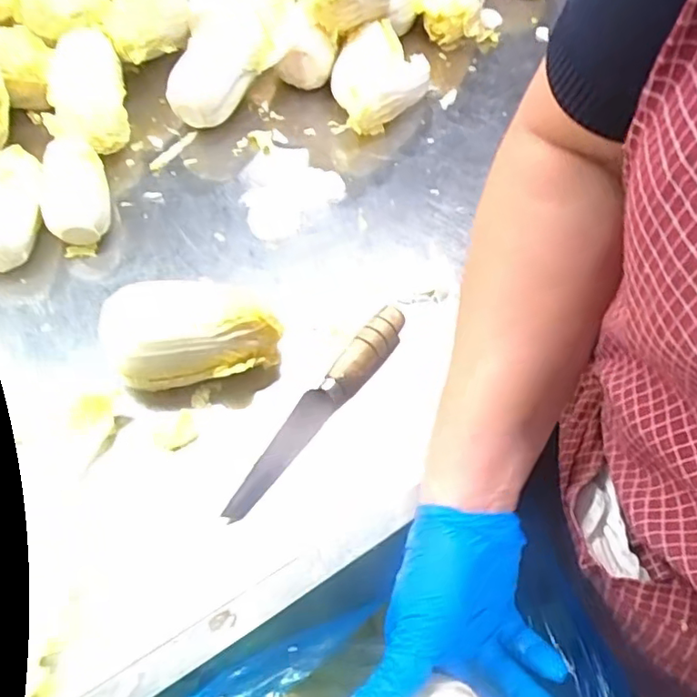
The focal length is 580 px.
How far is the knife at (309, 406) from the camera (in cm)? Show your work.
Edges: (402, 311), (223, 518)
Actual size parallel to the image plane ~ 20.2 cm
Size in pixels = sqrt((402 - 223)**2 + (518 - 311)**2) = 274 px
Depth = focal length * actual size / size in pixels = 580 * 20.2 / 274 = 42.8 cm
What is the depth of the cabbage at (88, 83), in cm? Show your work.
Edges: (85, 27), (101, 155)
Actual size parallel to the image plane ~ 12.5 cm
Size in pixels = sqrt((101 - 85)**2 + (155 - 27)**2) = 129 px
Depth = focal length * actual size / size in pixels = 580 * 12.5 / 129 = 56.2 cm
